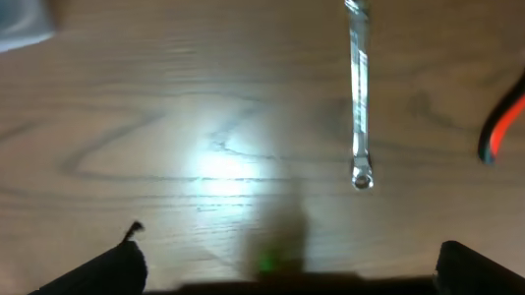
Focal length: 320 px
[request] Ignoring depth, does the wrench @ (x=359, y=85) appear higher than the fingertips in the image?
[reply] yes
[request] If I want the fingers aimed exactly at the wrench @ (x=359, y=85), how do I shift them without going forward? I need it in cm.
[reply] right by 5.4 / up by 1.5
